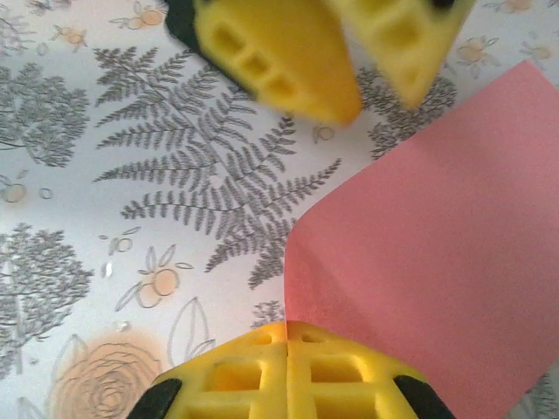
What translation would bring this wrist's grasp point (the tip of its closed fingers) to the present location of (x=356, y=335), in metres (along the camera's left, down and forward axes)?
(-0.027, 0.012, 0.035)

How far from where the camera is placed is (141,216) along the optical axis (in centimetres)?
14.7

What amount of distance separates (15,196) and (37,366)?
0.242ft

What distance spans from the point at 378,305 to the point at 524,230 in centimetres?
7.4

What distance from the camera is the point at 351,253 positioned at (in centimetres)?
14.1

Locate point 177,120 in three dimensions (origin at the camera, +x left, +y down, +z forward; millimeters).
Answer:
(51, -44, 168)

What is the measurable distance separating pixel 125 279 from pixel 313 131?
107 millimetres

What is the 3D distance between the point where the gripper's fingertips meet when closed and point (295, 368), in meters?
0.028

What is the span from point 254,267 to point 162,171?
0.062 m

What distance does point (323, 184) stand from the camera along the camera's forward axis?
0.156 m

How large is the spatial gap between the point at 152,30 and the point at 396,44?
16.0 cm

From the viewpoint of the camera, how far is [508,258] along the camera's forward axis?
0.140m

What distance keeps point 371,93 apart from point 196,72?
0.094 metres

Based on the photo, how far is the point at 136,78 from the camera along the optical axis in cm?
17.8

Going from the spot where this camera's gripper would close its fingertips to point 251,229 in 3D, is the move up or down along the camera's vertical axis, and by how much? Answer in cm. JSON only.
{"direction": "up", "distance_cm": 2.7}

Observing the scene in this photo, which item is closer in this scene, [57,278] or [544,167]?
[57,278]

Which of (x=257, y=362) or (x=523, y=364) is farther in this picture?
(x=523, y=364)

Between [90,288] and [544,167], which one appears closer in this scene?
[90,288]

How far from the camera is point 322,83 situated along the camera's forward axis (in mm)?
116

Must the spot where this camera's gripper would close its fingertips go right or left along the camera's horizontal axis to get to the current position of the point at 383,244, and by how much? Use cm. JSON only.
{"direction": "right", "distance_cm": 4.1}

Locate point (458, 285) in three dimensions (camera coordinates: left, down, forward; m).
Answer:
(-0.071, 0.031, 0.136)

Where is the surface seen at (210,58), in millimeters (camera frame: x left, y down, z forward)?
(23, -49, 110)

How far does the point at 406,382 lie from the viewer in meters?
0.060

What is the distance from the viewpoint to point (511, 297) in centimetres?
13.5

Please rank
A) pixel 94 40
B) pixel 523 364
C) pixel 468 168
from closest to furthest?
pixel 523 364, pixel 468 168, pixel 94 40

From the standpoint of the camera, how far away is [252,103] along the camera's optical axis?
0.173m

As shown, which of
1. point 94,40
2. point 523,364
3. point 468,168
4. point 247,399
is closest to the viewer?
point 247,399
